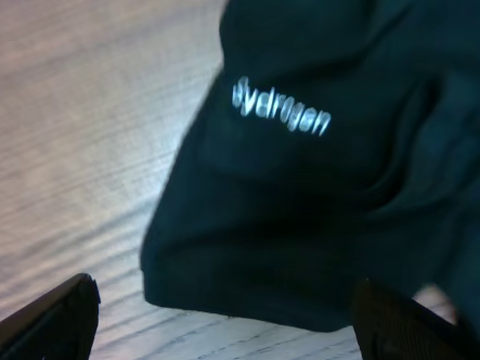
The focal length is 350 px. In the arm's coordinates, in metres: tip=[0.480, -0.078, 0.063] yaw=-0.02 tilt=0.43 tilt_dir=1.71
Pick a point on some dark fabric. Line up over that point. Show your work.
Dark fabric: at (412, 200)
Going straight down, the gripper lands at: (233, 246)
Error right in the image ≈ 0.072 m
Error up in the image ≈ 0.022 m
Image right, in the arm's axes = (cos(yaw), sin(yaw)) = (cos(-0.02), sin(-0.02)) = (1.000, -0.020)
Image up, in the arm's axes = (-sin(yaw), cos(yaw)) = (0.020, 1.000)
Move = error right × image right + error up × image up = 0.072 × (1.000, -0.020) + 0.022 × (0.020, 1.000) = (0.072, 0.021) m
Goal = tip + move = (0.480, -0.078) + (0.072, 0.021) = (0.552, -0.057) m
Distance to move = √(0.072² + 0.021²) = 0.075 m
Lined up before moving (within 0.02 m)? 0.075 ≥ 0.02, so no
